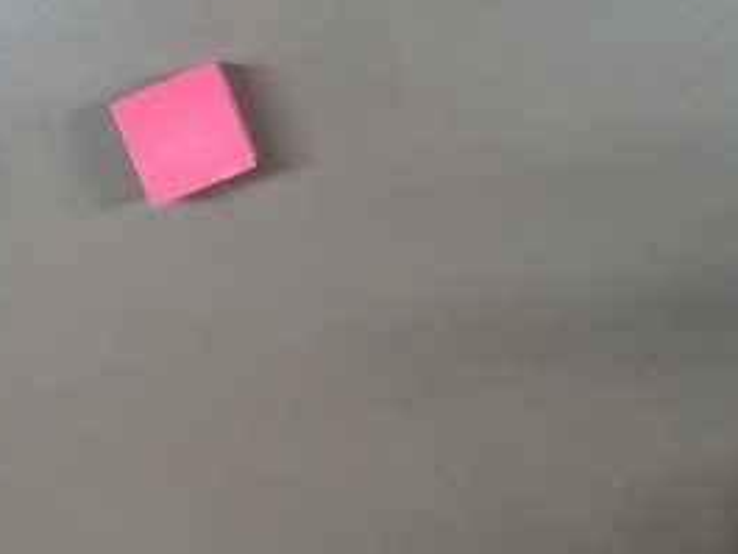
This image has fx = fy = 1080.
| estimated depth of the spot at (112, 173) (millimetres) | 613 |
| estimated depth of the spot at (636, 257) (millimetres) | 653 |
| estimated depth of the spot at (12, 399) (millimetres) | 635 |
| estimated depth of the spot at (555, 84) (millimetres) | 627 |
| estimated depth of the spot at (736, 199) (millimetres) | 652 |
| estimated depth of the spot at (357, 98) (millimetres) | 618 |
